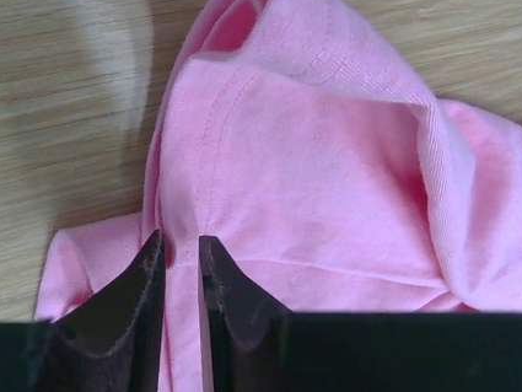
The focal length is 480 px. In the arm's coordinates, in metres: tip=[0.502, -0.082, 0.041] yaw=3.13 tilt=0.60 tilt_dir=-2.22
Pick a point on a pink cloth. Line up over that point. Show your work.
Pink cloth: at (329, 169)
Spot straight below the gripper: (177, 232)
Offset right in the picture ≈ 0.061 m
Offset up in the picture ≈ 0.012 m
Picture right, in the arm's axes = (cos(yaw), sin(yaw)) = (cos(3.13), sin(3.13)) = (-1.000, 0.012)
Picture up, in the arm's axes = (-sin(yaw), cos(yaw)) = (-0.012, -1.000)
Move = offset right × picture right + offset up × picture up = 0.061 × (-1.000, 0.012) + 0.012 × (-0.012, -1.000) = (-0.061, -0.011) m
Goal = tip + move = (0.502, -0.082) + (-0.061, -0.011) = (0.441, -0.093) m
Length of the move = √((-0.061)² + (-0.011)²) = 0.062 m
Lined up to begin with (within 0.02 m)? 0.062 ≥ 0.02, so no
